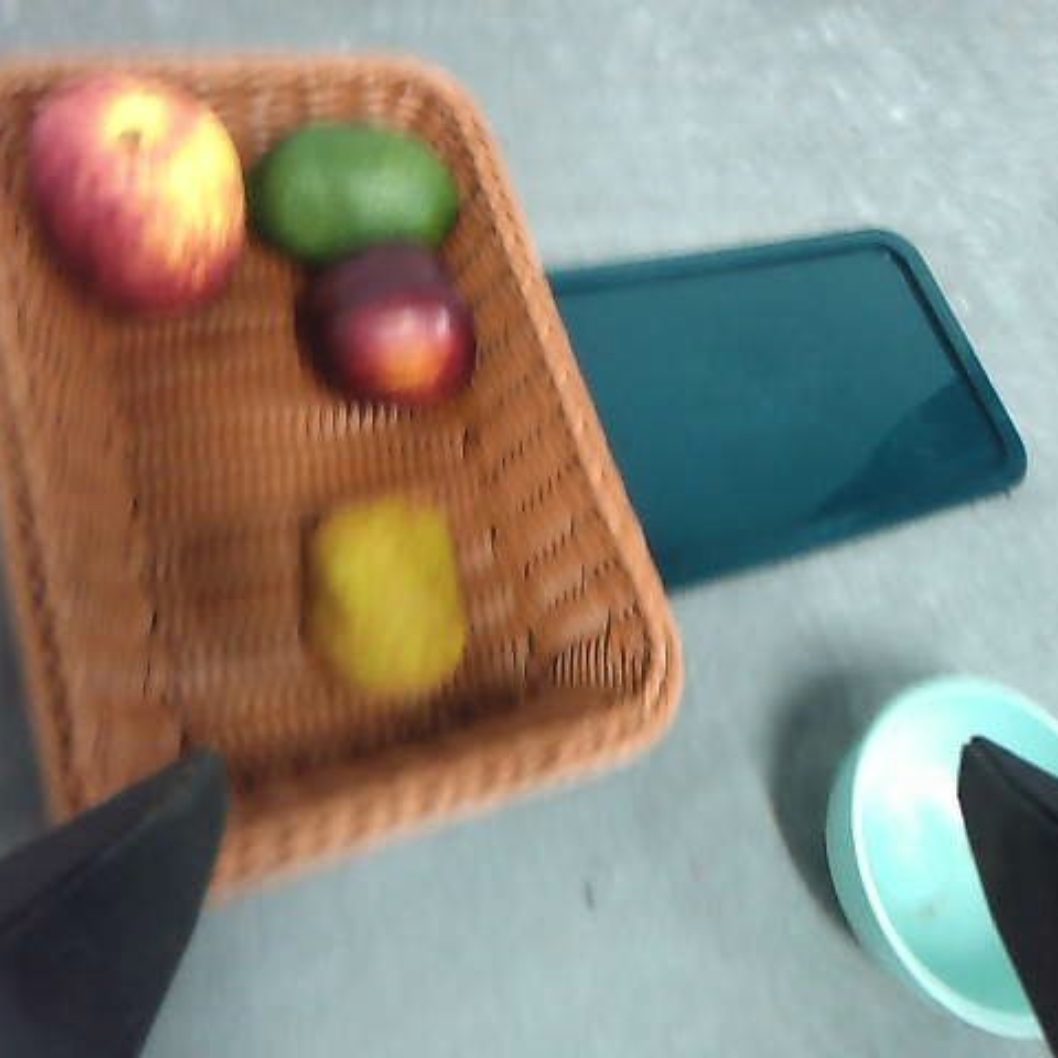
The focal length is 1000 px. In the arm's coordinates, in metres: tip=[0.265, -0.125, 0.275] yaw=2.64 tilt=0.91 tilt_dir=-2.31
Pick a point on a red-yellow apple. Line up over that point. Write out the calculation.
Red-yellow apple: pixel (135, 166)
Where the gripper would land: (384, 979)
Offset right in the picture ≈ -0.118 m
Offset up in the picture ≈ 0.239 m
Picture right, in the arm's axes = (cos(yaw), sin(yaw)) = (cos(2.64), sin(2.64)) = (-0.877, 0.481)
Picture up, in the arm's axes = (-sin(yaw), cos(yaw)) = (-0.481, -0.877)
Move = offset right × picture right + offset up × picture up = -0.118 × (-0.877, 0.481) + 0.239 × (-0.481, -0.877) = (-0.011, -0.266) m
New position = tip + move = (0.265, -0.125) + (-0.011, -0.266) = (0.254, -0.391) m
Length of the move = √((-0.011)² + (-0.266)²) = 0.266 m
Already lined up (within 0.02 m)? 0.266 ≥ 0.02, so no
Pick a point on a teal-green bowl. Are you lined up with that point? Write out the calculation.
Teal-green bowl: pixel (895, 836)
Where the gripper would land: (384, 979)
Offset right in the picture ≈ 0.205 m
Offset up in the picture ≈ 0.060 m
Picture right, in the arm's axes = (cos(yaw), sin(yaw)) = (cos(2.64), sin(2.64)) = (-0.877, 0.481)
Picture up, in the arm's axes = (-sin(yaw), cos(yaw)) = (-0.481, -0.877)
Move = offset right × picture right + offset up × picture up = 0.205 × (-0.877, 0.481) + 0.060 × (-0.481, -0.877) = (-0.209, 0.046) m
New position = tip + move = (0.265, -0.125) + (-0.209, 0.046) = (0.056, -0.079) m
Length of the move = √((-0.209)² + 0.046²) = 0.214 m
Lined up (within 0.02 m)? 0.214 ≥ 0.02, so no
